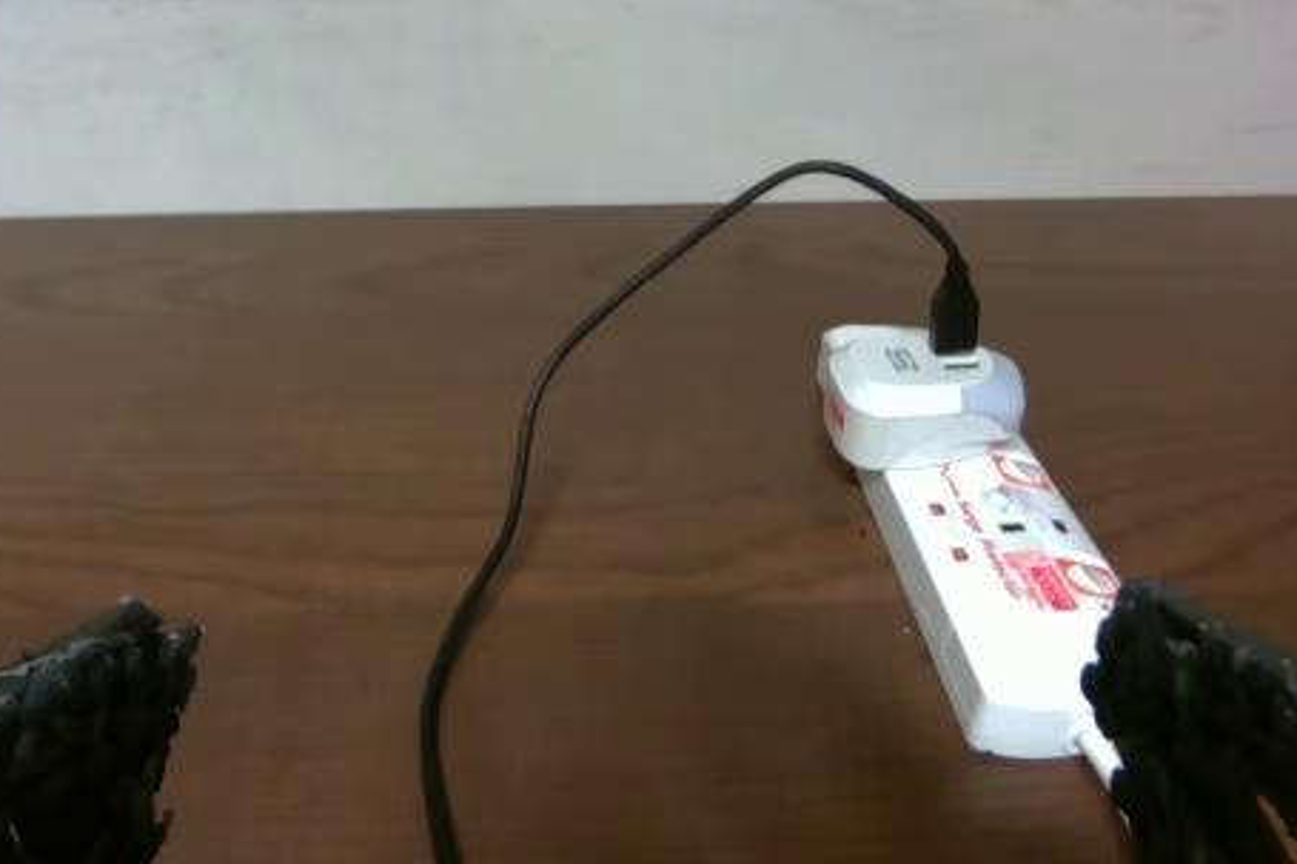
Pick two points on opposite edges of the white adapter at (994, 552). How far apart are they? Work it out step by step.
Real span ≈ 15.4 cm
Edges: (894, 330), (1082, 748)
Apparent span = √((1082 - 894)² + (748 - 330)²) = 458 px
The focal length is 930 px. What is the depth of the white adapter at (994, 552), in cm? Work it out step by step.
Distance from the camera = focal length · real span / apparent span = 930 · 15.4 / 458 = 31.3 cm
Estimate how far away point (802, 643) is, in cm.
30.9
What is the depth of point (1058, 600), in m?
0.29
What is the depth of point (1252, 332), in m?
0.48
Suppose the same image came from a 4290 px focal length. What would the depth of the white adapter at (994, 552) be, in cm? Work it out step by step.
Distance from the camera = focal length · real span / apparent span = 4290 · 15.4 / 458 = 144.2 cm
